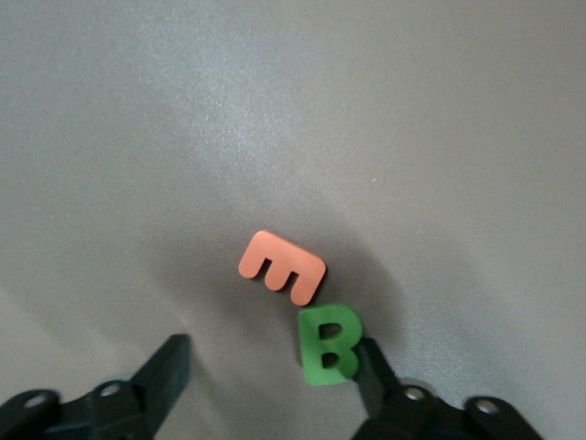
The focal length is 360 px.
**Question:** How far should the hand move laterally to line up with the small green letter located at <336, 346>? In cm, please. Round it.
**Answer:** Right by 3 cm

